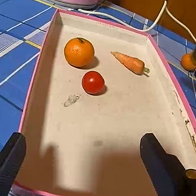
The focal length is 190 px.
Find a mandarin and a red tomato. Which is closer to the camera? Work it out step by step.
Mandarin: at (79, 51), depth ≈ 23.6 cm
Red tomato: at (92, 83), depth ≈ 21.2 cm
Compare the depths: 21.2 < 23.6
Closer to the camera: red tomato
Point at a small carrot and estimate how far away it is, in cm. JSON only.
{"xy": [129, 63], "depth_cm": 28.1}
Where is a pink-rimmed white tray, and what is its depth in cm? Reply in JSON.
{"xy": [160, 58], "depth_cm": 29.6}
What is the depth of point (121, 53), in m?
0.320
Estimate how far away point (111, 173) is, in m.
0.156
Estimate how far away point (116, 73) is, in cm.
27.0
